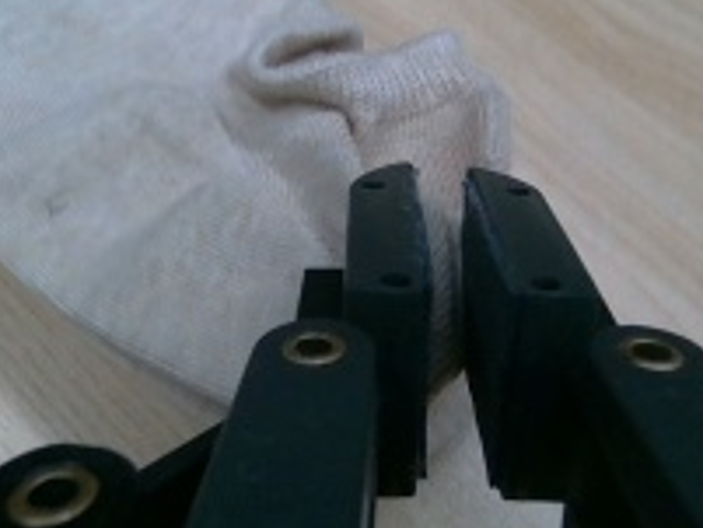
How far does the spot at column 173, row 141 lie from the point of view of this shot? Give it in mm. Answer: approx. 117 mm
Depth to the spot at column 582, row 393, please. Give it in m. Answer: approx. 0.071 m
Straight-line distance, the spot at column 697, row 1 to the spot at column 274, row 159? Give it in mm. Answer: approx. 146 mm
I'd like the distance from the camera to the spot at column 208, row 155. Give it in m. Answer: approx. 0.113 m
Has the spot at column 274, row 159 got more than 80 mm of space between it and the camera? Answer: yes
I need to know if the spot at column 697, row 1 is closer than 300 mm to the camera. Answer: yes
